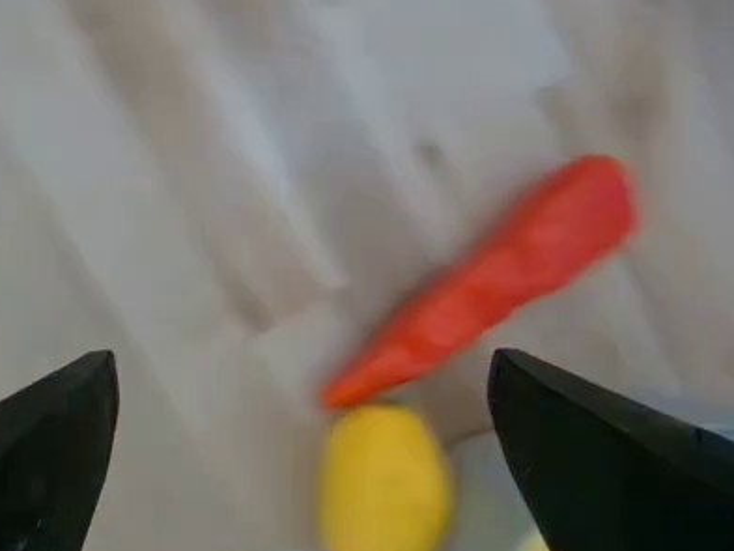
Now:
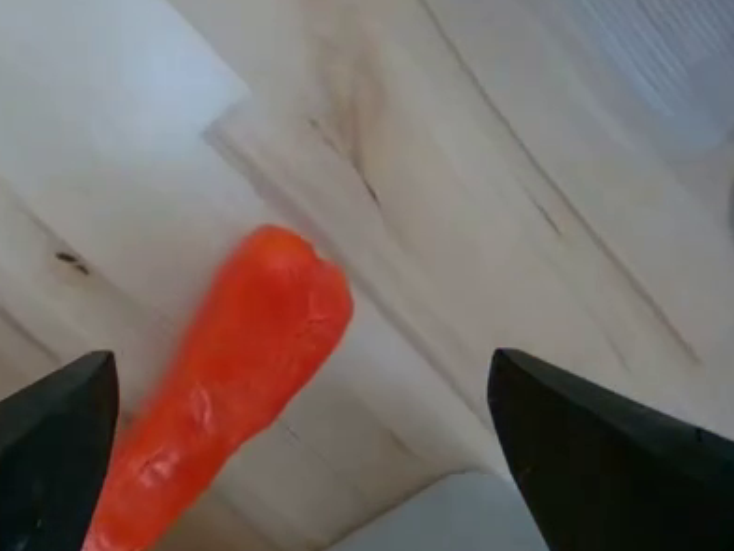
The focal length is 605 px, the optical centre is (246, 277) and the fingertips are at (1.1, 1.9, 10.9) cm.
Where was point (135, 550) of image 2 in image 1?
[437, 355]
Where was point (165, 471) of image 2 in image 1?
[478, 302]
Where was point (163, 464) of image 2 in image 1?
[478, 296]
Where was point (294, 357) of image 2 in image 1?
[589, 240]
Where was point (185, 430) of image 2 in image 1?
[498, 278]
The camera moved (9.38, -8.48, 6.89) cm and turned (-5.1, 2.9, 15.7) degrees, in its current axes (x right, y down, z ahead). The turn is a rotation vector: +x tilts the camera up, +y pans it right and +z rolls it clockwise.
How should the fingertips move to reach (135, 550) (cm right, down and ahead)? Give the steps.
Match in image 1: (437, 355)
Lens distortion: small
Corrected for the turn = (437, 355) rotated by (5.1, -2.9, -15.7) degrees = (410, 251)
Disparity in y = 251 − 550 = -299 px
Pixels from centre = 251 − 277 = -26 px
Depth = (focal length × move down − pixels from centre × move ahead) ÷ disparity = (605 × (-8.48) − (-26) × 6.89) ÷ (-299) = (-5130.4 − (-179.14)) ÷ (-299) = -4951.26 ÷ (-299) = 16.6 cm
Right of the camera = (x − centre x) × depth ÷ focal length = (135 − 246) × 16.6 ÷ 605 = -3.0 cm
Down from the camera = (y − centre y) × depth ÷ focal length = (550 − 277) × 16.6 ÷ 605 = 7.5 cm
From the fingertips = (right, down, depth) − fingertips = (-3.0, 7.5, 16.6) − (1.1, 1.9, 10.9) = (-4.1, 5.6, 5.7) cm
Between the fingers? no
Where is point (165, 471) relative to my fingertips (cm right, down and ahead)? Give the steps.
Match in image 1: (478, 302)
Lens distortion: small
Corrected for the turn = (478, 302) rotated by (5.1, -2.9, -15.7) degrees = (436, 190)
Disparity in y = 190 − 471 = -281 px
Pixels from centre = 190 − 277 = -87 px
Depth = (focal length × move down − pixels from centre × move ahead) ÷ disparity = (605 × (-8.48) − (-87) × 6.89) ÷ (-281) = (-5130.4 − (-599.43)) ÷ (-281) = -4530.97 ÷ (-281) = 16.1 cm
Right of the camera = (x − centre x) × depth ÷ focal length = (165 − 246) × 16.1 ÷ 605 = -2.2 cm
Down from the camera = (y − centre y) × depth ÷ focal length = (471 − 277) × 16.1 ÷ 605 = 5.2 cm
From the fingertips = (right, down, depth) − fingertips = (-2.2, 5.2, 16.1) − (1.1, 1.9, 10.9) = (-3.3, 3.3, 5.2) cm
Between the fingers? no
